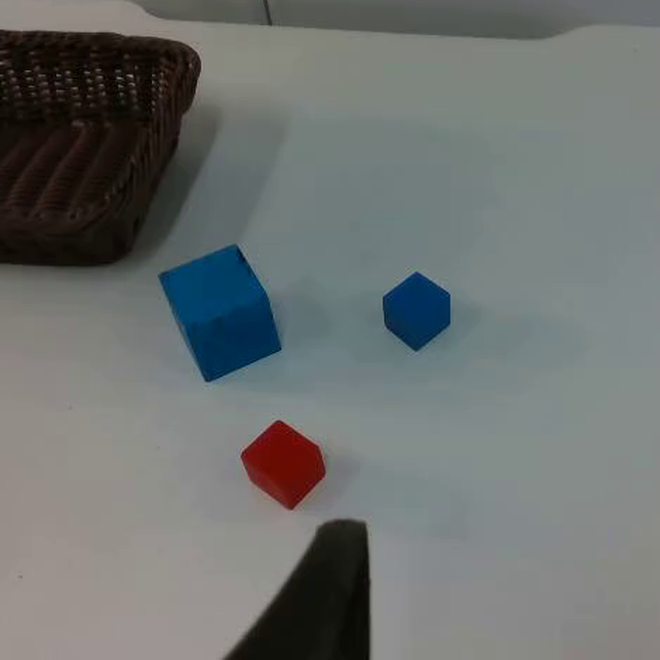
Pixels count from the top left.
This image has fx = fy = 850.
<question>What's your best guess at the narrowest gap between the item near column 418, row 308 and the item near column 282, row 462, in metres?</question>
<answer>approximately 0.094 m</answer>
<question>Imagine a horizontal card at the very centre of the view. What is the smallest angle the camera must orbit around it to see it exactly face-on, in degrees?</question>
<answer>approximately 42 deg</answer>
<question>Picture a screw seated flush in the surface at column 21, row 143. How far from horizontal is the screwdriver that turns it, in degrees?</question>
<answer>approximately 83 deg</answer>
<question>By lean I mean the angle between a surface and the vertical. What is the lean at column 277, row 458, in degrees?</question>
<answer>approximately 88 deg</answer>
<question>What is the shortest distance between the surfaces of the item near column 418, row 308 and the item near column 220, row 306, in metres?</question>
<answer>approximately 0.063 m</answer>
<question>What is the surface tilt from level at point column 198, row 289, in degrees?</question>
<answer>approximately 0 deg</answer>
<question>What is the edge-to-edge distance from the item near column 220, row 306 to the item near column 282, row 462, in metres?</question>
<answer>approximately 0.066 m</answer>
